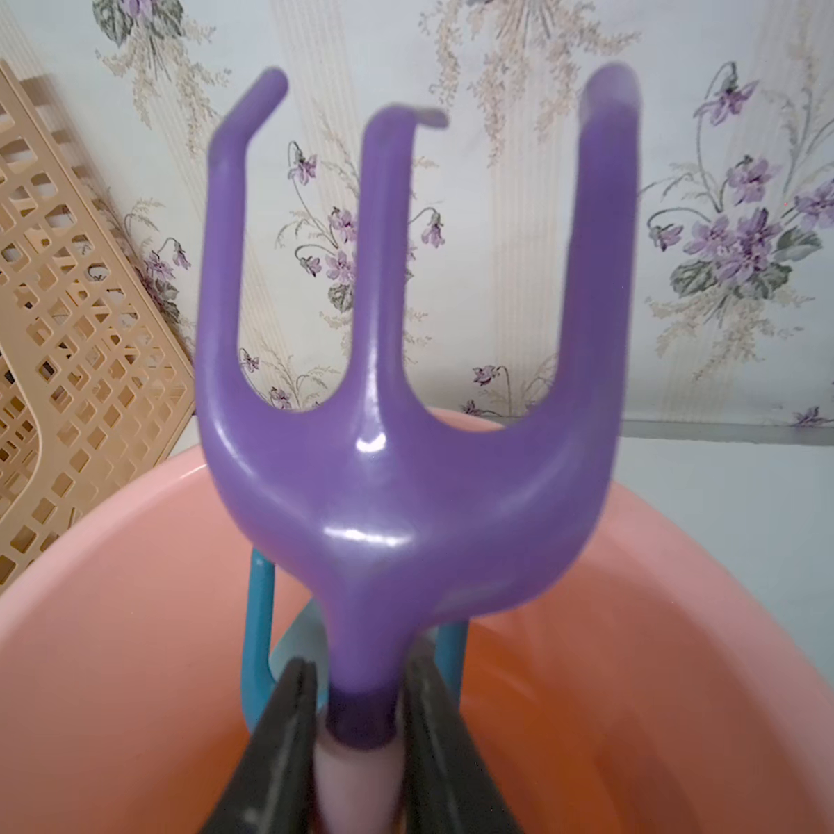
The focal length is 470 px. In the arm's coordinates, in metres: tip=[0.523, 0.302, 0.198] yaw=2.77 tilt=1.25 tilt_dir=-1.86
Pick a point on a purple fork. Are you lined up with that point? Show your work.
Purple fork: pixel (404, 566)
Where the gripper would land if lowered straight down: (354, 680)
Gap right in the picture ≈ 0.015 m
Gap up in the picture ≈ 0.008 m
Picture right, in the arm's axes = (cos(yaw), sin(yaw)) = (cos(2.77), sin(2.77)) = (-0.932, 0.363)
Picture up, in the arm's axes = (-sin(yaw), cos(yaw)) = (-0.363, -0.932)
Move = gap right × picture right + gap up × picture up = 0.015 × (-0.932, 0.363) + 0.008 × (-0.363, -0.932) = (-0.017, -0.002) m
Target = tip + move = (0.523, 0.302) + (-0.017, -0.002) = (0.506, 0.300) m
Length of the move = √((-0.017)² + (-0.002)²) = 0.017 m
Lined up (within 0.02 m)? 0.017 < 0.02, so yes
